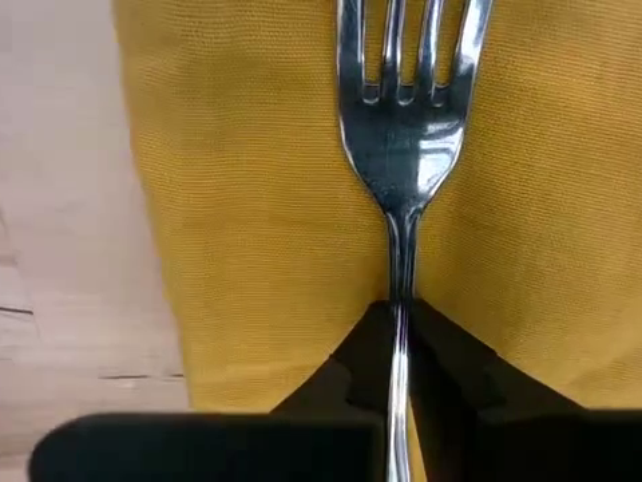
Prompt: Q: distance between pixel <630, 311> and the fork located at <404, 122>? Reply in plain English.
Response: About 6.7 centimetres.

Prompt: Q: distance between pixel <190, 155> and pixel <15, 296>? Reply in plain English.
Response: About 5.8 centimetres.

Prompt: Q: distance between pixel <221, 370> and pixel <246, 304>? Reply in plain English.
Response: About 2.0 centimetres.

